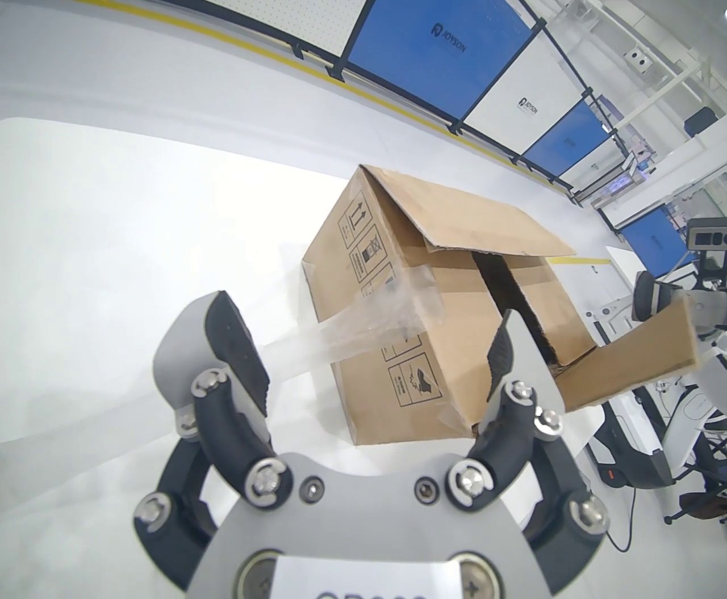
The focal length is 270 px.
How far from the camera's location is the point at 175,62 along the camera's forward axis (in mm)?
1214

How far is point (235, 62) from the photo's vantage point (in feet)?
4.742

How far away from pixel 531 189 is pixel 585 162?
1.400m

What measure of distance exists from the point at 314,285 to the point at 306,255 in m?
0.041

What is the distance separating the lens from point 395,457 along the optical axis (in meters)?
0.307

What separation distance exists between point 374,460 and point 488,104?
11.183 feet

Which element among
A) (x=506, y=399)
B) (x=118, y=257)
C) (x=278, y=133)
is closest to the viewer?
(x=506, y=399)

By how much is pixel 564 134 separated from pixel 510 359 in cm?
447.5

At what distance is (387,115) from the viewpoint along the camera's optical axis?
2.175 meters

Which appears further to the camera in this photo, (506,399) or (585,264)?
(585,264)

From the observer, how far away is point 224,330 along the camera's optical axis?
95mm

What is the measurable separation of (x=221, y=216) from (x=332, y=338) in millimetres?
250

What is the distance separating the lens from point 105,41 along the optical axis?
1.055 m

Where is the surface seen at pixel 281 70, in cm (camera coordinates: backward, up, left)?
(-165.6, 146.7, 57.7)

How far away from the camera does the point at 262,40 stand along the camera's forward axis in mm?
1685

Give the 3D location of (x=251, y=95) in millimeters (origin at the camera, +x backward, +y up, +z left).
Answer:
(-1405, 1101, 645)

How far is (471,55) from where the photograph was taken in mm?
2161

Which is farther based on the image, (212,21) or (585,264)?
(585,264)

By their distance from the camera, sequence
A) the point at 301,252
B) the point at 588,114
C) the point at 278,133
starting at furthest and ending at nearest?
the point at 588,114 > the point at 278,133 > the point at 301,252

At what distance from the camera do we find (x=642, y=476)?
4.321ft

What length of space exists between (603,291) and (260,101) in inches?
153.30

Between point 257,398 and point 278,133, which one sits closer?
point 257,398

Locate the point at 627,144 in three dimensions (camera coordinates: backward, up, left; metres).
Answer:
(-3.876, 2.425, -3.980)
